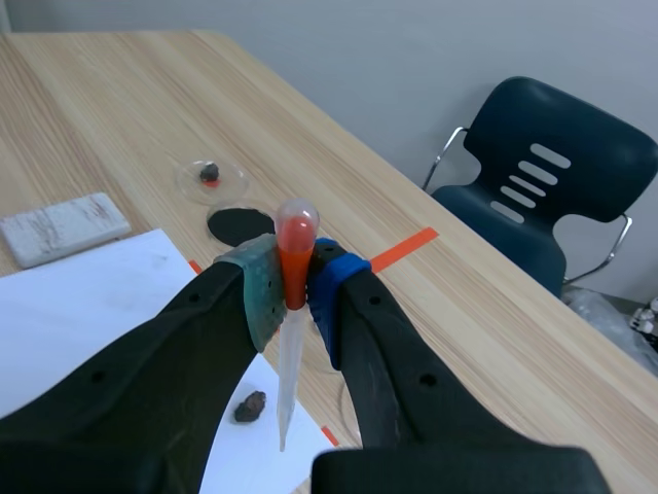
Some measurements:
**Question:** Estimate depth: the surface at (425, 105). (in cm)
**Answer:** 119.7 centimetres

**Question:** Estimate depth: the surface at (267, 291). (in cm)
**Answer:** 11.0 centimetres

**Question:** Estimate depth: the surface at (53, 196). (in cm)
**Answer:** 44.6 centimetres

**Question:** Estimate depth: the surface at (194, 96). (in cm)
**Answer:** 67.1 centimetres

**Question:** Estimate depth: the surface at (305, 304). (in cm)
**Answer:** 12.6 centimetres

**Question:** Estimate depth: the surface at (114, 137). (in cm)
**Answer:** 54.4 centimetres

